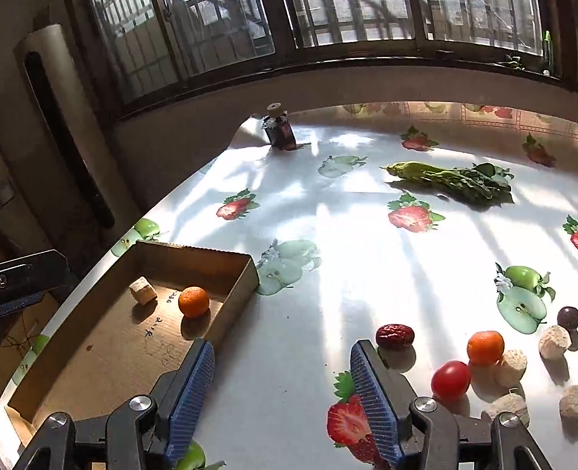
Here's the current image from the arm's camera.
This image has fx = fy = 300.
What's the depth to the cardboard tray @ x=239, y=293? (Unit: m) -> 0.281 m
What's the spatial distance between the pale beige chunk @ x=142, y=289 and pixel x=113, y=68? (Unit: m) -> 2.100 m
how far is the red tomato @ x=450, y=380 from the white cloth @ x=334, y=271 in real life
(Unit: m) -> 0.168 m
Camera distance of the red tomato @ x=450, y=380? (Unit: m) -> 0.167 m
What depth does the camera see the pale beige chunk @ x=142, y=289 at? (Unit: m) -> 0.313 m
